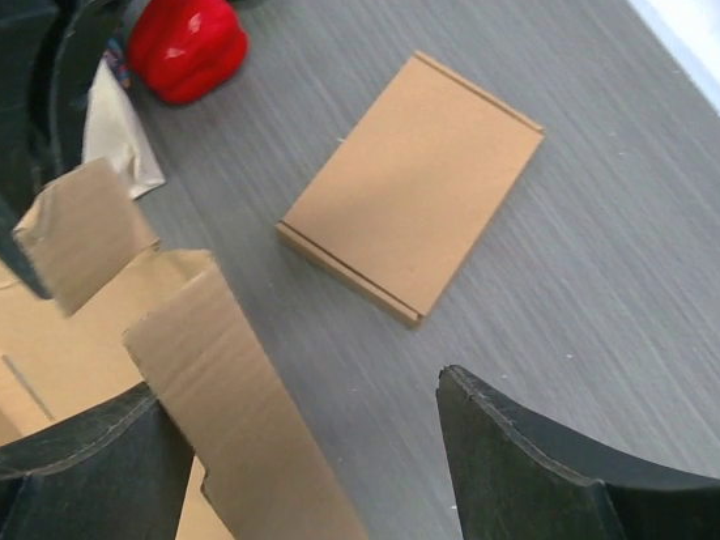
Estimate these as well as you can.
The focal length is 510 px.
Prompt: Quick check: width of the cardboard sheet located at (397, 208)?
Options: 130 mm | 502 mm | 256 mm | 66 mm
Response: 130 mm

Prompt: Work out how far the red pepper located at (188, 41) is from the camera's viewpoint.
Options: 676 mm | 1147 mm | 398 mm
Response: 398 mm

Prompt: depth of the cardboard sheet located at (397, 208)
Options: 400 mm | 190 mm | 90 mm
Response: 400 mm

